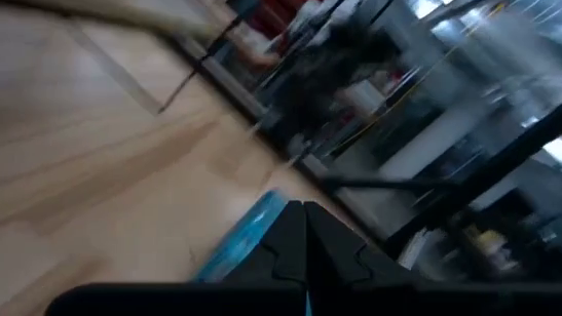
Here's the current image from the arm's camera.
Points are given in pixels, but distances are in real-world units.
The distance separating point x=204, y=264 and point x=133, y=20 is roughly 22 cm.
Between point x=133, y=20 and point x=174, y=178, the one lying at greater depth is point x=174, y=178.
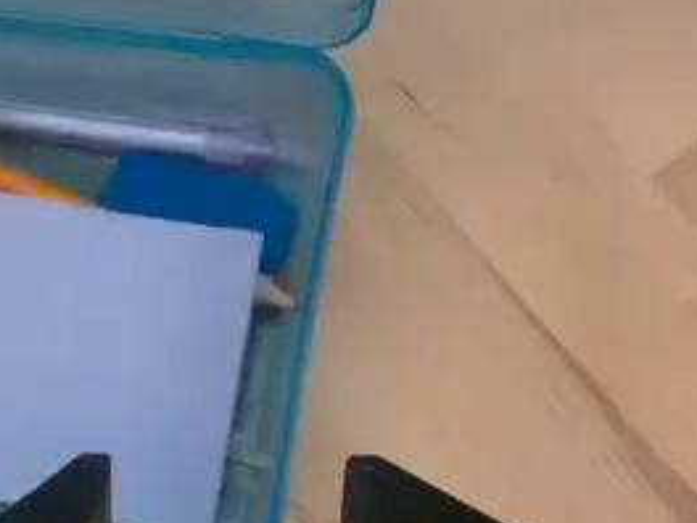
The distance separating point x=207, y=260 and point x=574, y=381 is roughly 10 cm.
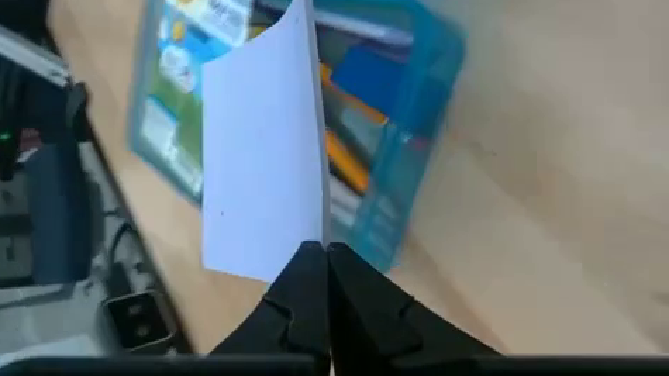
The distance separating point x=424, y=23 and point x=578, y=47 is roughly 5 cm.
